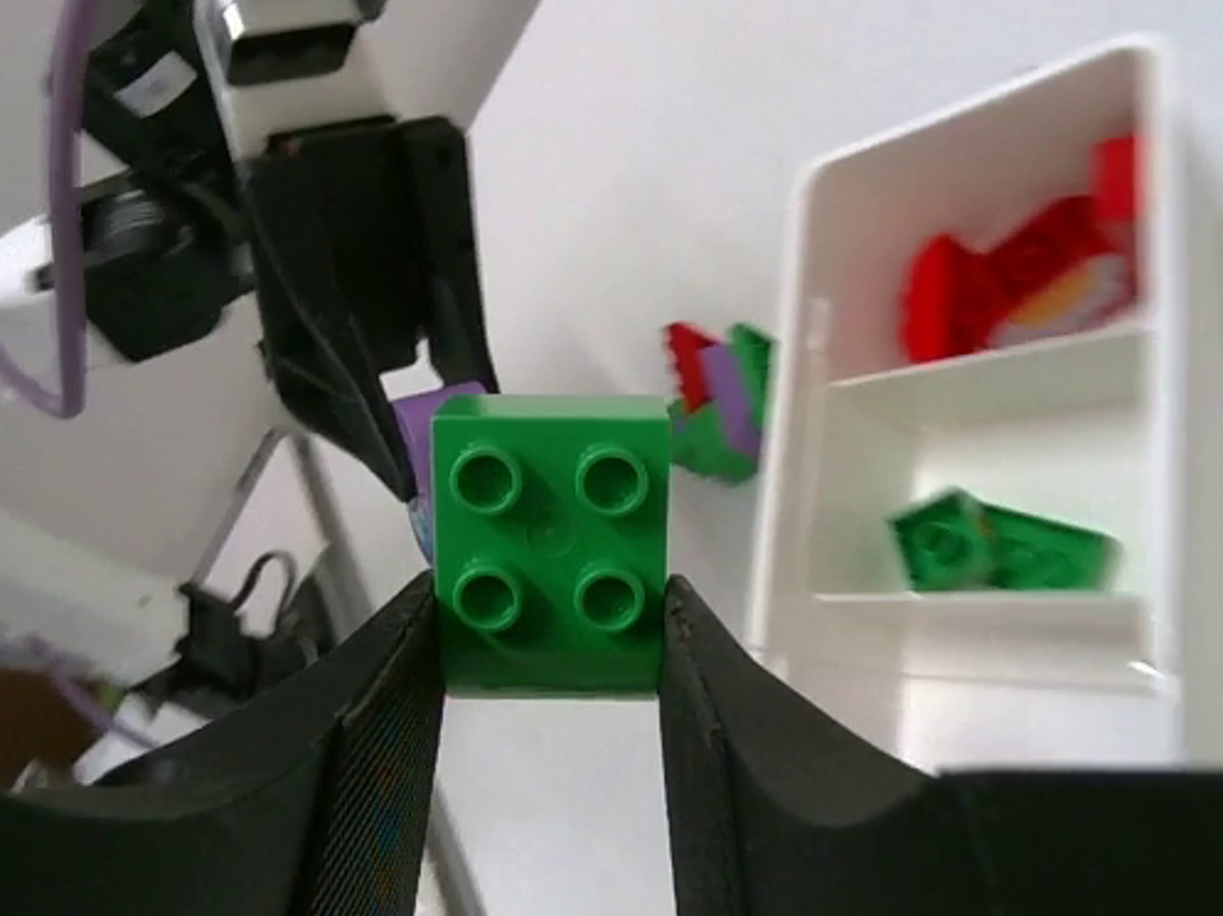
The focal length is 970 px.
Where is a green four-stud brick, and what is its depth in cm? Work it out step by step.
Pixel: (552, 538)
Opposite edges: (551, 395), (551, 698)
Size in the image = 698 - 395 = 303 px
True size ≈ 4.2 cm
Distance = focal length · true size / size in the image = 970 · 4.2 / 303 = 13.4 cm
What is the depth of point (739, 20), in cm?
61.3
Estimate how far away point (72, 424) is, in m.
0.934
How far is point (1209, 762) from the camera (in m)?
0.279
